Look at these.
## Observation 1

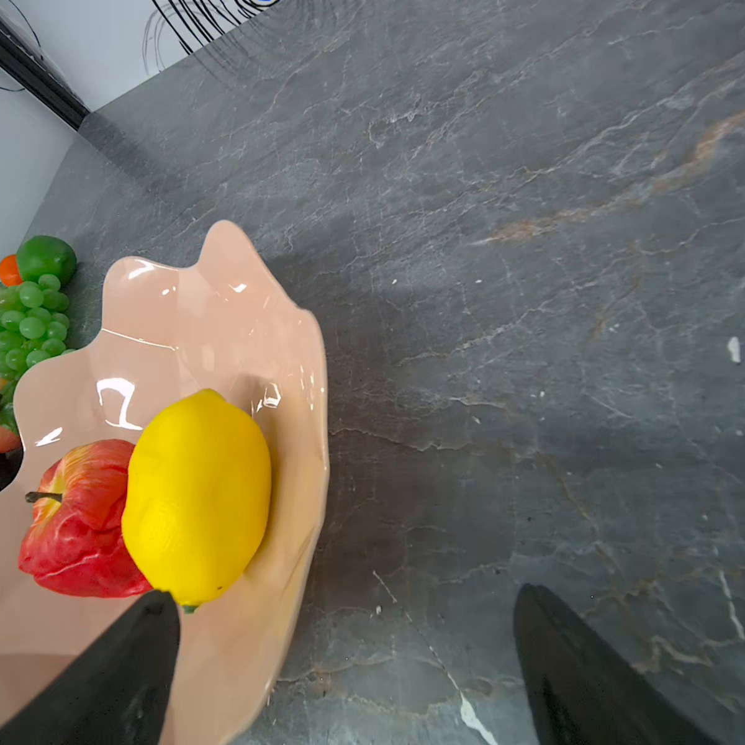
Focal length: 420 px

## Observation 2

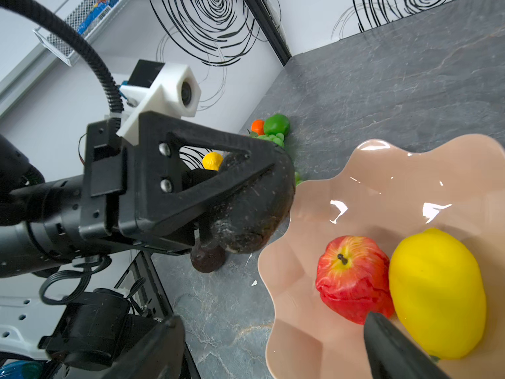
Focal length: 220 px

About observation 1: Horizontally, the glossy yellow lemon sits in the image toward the left.
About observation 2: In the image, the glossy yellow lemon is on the right.
